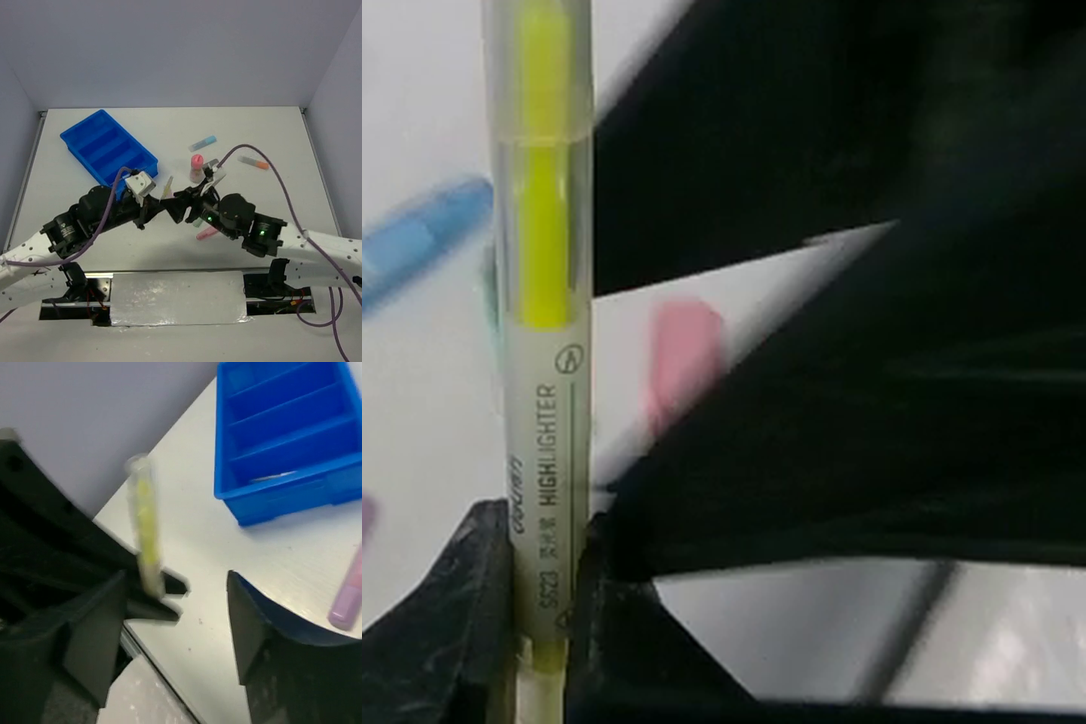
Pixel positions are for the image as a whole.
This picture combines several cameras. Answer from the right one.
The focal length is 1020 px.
- Which is closer to where the photo was taken from, the blue stick at (399, 243) or the surface at (1061, 217)?
- the surface at (1061, 217)
- am i right that the surface at (370, 684) is further from camera than the surface at (688, 412)
(Y/N)
- N
- For this photo, is the surface at (734, 238) or the surface at (698, 516) closer to the camera?
- the surface at (698, 516)
- How far is the slim yellow highlighter at (536, 184) from me, looking through this camera?
- about 9.4 centimeters
- What is the depth value of the surface at (991, 501)?
- about 11.1 centimeters
- So how far is the blue stick at (399, 243) from the surface at (991, 501)?
- about 33.0 centimeters
- What's the 3D distance the surface at (734, 238) to the slim yellow highlighter at (536, 184)?
- about 6.6 centimeters
